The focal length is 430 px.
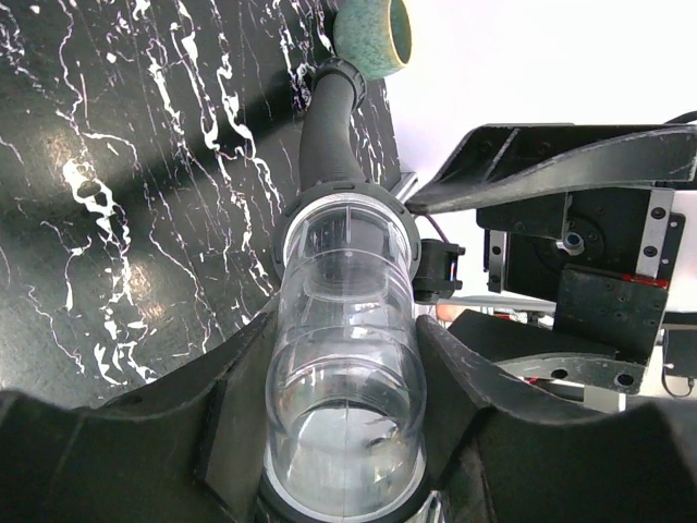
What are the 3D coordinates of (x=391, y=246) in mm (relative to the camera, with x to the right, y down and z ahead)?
(16, -7, 163)

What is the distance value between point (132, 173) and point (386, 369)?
0.287m

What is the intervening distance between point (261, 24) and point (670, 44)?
568 millimetres

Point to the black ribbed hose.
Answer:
[327, 131]

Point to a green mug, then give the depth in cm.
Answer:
(373, 35), 53.3 cm

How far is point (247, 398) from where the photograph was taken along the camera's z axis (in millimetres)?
95

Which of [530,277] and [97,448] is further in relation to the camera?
[530,277]

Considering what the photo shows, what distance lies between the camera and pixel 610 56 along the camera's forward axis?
0.627 meters

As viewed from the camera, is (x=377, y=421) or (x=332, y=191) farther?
(x=332, y=191)

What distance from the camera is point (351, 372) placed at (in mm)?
107

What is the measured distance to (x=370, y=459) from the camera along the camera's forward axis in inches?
4.13

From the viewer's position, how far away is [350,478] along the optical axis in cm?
10.4

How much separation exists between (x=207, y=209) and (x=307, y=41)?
0.275m

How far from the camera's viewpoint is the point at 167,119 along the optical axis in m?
0.344

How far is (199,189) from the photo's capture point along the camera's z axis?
375 millimetres

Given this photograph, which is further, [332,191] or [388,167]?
[388,167]

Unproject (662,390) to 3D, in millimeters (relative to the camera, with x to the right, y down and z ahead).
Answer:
(687, 275, 923)

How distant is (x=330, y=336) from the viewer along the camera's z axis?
0.117 meters

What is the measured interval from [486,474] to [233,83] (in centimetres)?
42.5
